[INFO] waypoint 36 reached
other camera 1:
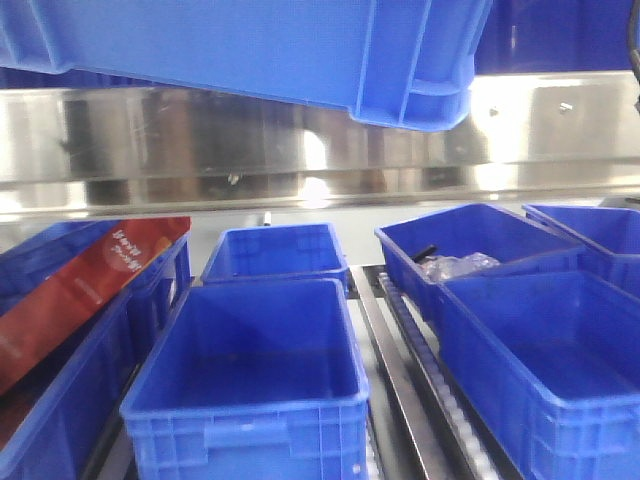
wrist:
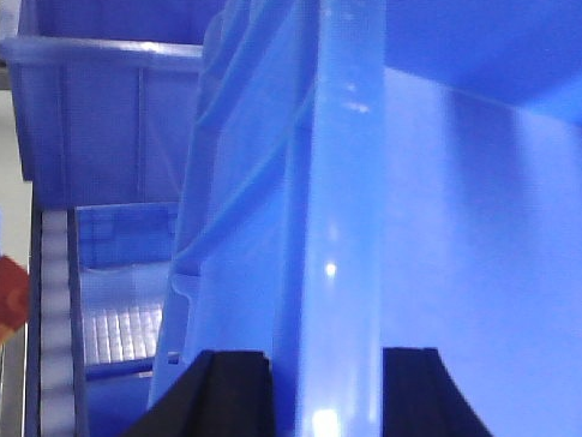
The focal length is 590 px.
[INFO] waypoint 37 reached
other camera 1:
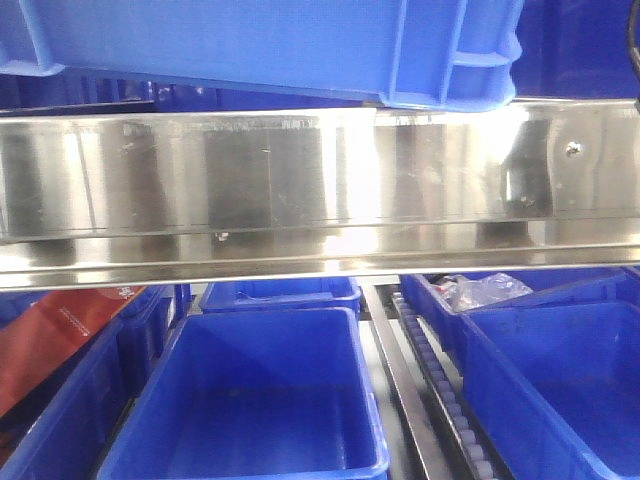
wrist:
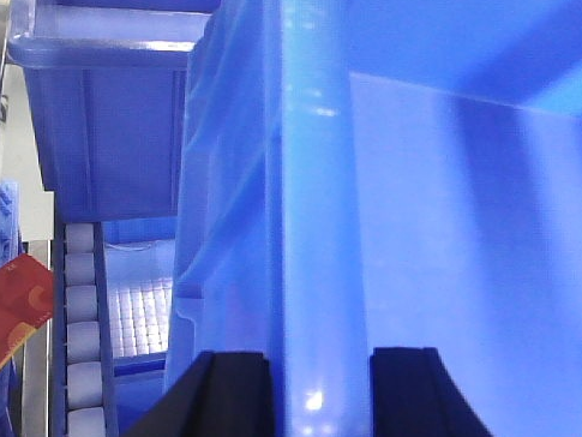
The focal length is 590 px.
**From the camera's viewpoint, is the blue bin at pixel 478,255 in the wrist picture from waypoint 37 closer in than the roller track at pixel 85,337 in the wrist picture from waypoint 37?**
Yes

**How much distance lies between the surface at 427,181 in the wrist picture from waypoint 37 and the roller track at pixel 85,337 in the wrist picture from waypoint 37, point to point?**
~31.1 cm

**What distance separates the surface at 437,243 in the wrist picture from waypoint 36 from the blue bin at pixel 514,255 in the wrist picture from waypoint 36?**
~4.7 cm

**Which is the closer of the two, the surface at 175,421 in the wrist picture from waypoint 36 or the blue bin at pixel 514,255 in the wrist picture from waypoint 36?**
The surface at 175,421 in the wrist picture from waypoint 36

